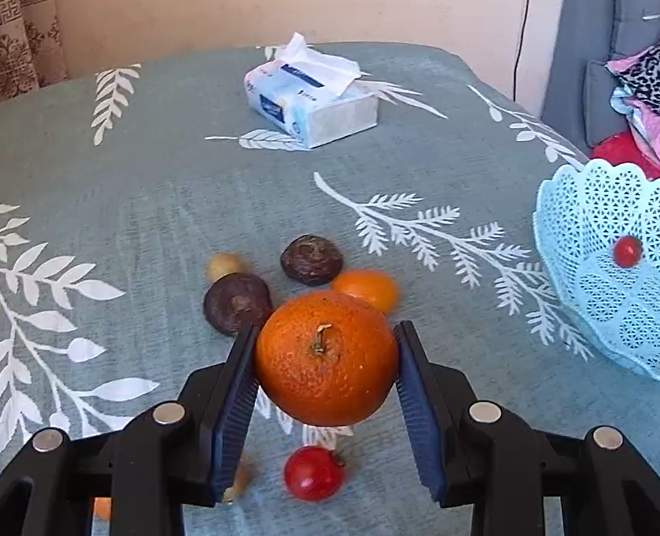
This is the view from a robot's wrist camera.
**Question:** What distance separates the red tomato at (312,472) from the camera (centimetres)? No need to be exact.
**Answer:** 18 cm.

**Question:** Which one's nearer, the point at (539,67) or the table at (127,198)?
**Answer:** The table at (127,198).

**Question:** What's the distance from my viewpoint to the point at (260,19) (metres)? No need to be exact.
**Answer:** 1.00 m.

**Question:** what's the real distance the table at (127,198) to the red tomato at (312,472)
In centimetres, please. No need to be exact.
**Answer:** 28 cm.

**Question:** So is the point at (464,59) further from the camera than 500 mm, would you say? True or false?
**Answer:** True.

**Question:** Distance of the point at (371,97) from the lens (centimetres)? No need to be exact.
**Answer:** 41 cm.

